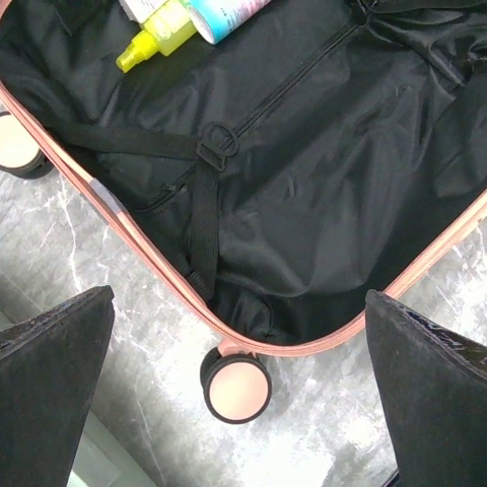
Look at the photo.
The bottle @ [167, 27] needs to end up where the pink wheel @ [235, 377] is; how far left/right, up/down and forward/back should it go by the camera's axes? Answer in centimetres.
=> 7.0 cm to the right, 31.5 cm down and 8.2 cm back
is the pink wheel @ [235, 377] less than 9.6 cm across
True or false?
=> true
